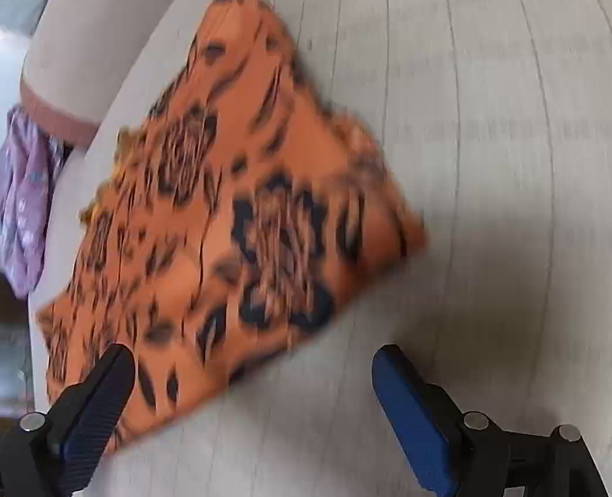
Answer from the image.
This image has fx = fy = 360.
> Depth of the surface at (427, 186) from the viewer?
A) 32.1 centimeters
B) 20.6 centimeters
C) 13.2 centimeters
C
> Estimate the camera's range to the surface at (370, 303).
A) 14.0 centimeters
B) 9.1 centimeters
A
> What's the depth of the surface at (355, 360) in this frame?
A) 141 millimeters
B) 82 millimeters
A
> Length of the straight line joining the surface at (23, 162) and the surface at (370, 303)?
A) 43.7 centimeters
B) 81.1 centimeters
B
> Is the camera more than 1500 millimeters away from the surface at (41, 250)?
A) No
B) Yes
A
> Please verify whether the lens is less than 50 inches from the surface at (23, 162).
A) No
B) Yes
B
